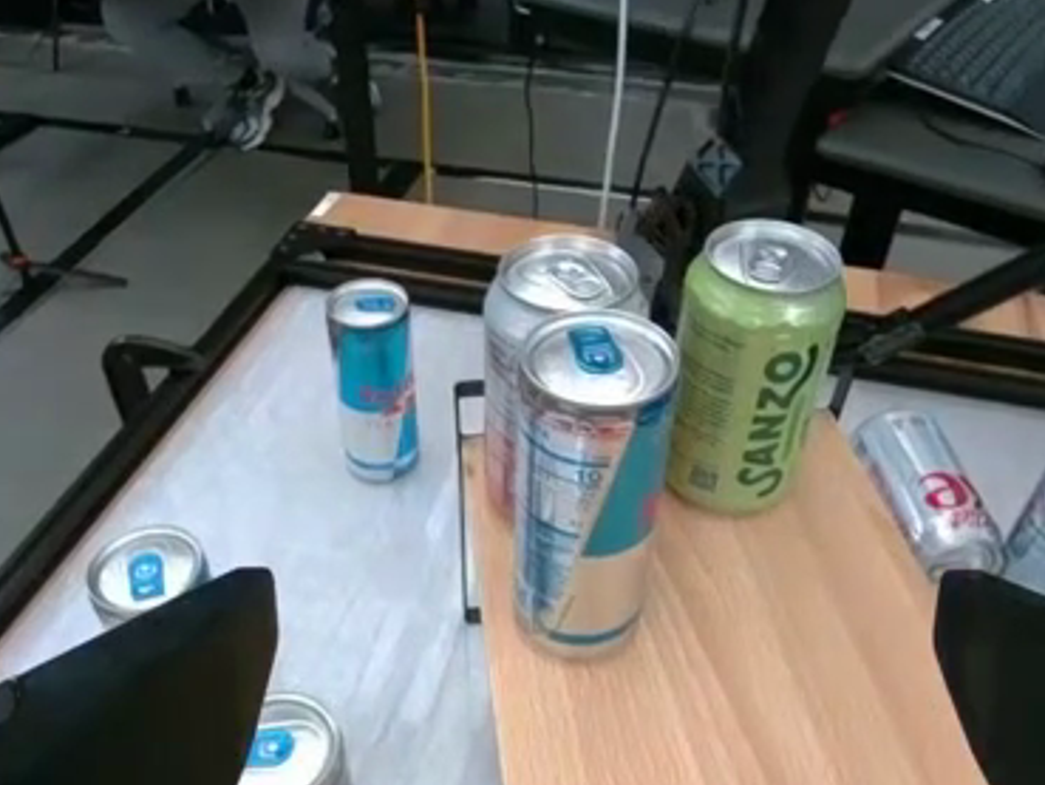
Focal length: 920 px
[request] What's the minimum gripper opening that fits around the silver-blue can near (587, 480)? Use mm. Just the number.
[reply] 50
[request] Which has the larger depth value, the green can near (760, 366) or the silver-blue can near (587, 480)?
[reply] green can
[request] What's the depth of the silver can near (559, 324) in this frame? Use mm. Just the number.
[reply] 309
